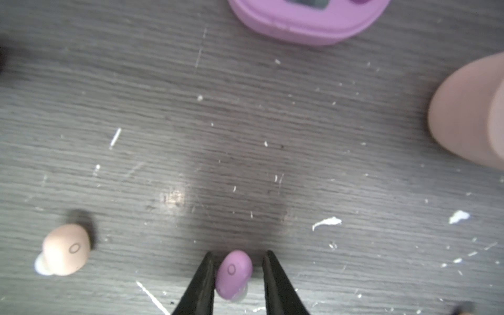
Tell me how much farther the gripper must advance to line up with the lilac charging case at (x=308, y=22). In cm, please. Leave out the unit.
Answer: 0.8
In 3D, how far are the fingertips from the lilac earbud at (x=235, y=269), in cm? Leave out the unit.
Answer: 0.5
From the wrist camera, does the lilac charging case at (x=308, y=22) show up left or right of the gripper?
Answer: right
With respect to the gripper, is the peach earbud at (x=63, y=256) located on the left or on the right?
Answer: left
